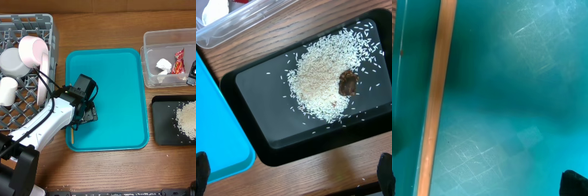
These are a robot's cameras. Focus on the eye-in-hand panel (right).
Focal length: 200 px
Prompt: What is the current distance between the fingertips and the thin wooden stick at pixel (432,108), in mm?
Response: Roughly 47 mm

